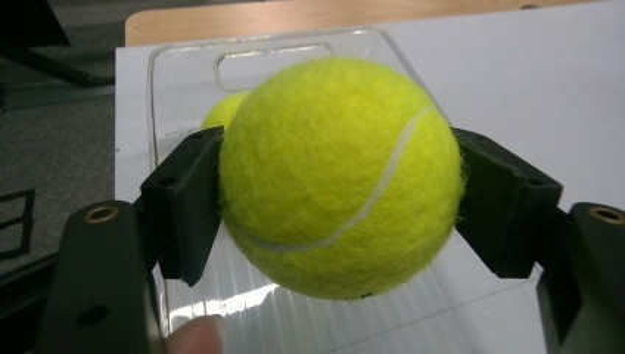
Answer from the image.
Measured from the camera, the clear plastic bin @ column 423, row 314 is 19.4 centimetres away.
